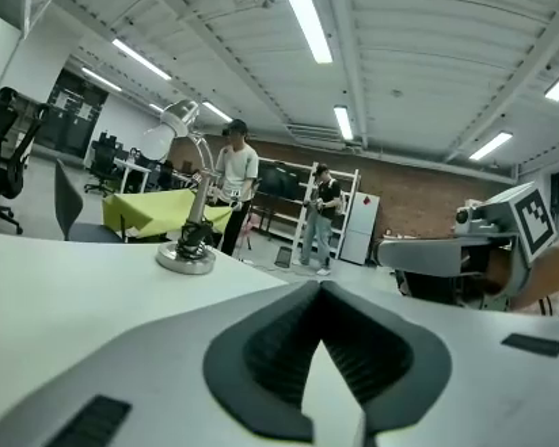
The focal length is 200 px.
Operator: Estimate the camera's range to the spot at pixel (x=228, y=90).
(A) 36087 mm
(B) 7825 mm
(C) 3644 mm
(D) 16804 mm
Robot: C
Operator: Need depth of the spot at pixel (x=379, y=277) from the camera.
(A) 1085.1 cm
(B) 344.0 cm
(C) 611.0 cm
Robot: B
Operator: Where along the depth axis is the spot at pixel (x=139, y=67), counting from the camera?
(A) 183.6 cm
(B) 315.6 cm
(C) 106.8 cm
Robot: B
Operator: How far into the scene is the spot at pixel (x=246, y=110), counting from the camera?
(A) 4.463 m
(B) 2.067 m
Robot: A
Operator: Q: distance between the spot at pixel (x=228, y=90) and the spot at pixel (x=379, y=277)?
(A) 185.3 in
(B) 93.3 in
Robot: A
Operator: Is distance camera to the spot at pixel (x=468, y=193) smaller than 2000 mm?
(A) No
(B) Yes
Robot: A
